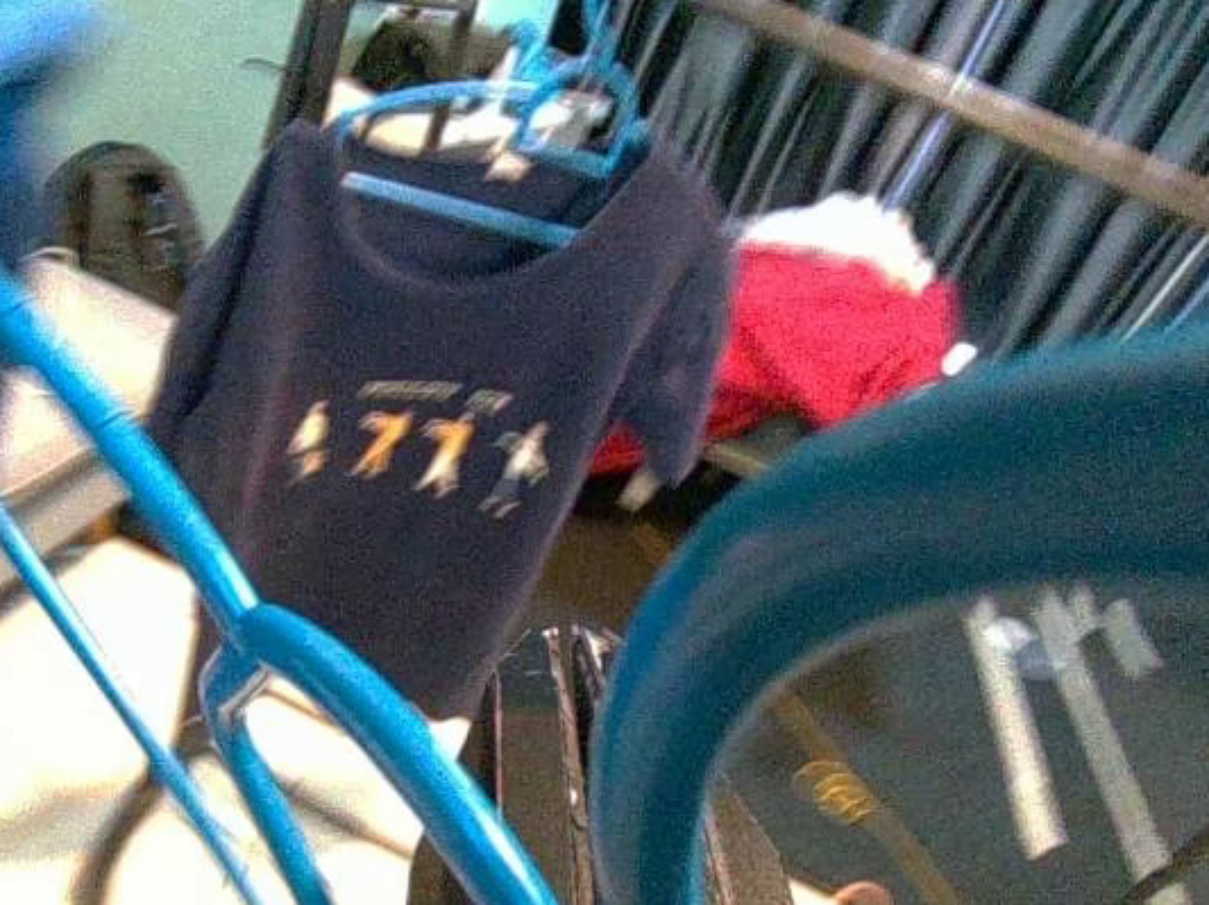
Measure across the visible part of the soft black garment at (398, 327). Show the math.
True size ≈ 28.4 cm
Opposite edges: (237, 214), (588, 461)
Size in pixels = √((588 - 237)² + (461 - 214)²) = 429 px
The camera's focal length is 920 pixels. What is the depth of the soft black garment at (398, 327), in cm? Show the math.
Depth = focal length · true size / size in pixels = 920 · 28.4 / 429 = 60.9 cm
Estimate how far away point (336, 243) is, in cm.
56.3
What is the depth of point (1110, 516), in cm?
4.9
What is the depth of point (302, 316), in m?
0.58
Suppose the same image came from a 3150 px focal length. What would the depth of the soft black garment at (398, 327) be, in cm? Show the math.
Depth = focal length · true size / size in pixels = 3150 · 28.4 / 429 = 208.5 cm
